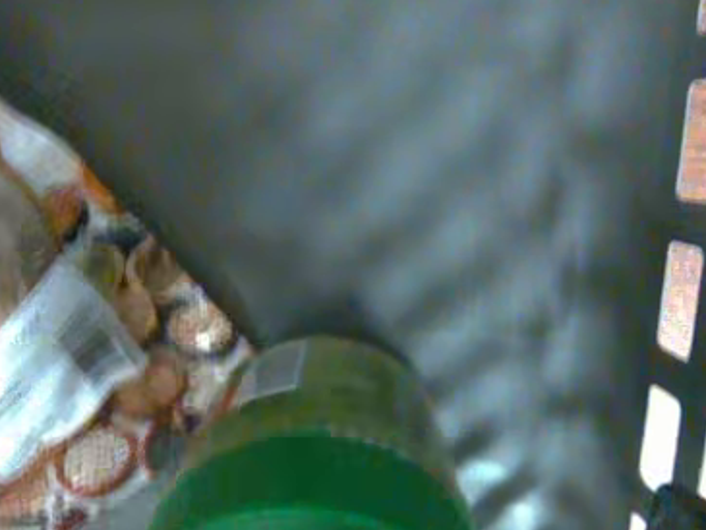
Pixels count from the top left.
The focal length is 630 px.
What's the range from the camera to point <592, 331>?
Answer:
172 millimetres.
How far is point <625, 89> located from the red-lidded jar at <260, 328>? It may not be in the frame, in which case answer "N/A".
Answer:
N/A
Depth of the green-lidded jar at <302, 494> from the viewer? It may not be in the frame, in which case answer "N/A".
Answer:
91 millimetres.
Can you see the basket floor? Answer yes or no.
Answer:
Yes.
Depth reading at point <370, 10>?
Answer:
157 millimetres.
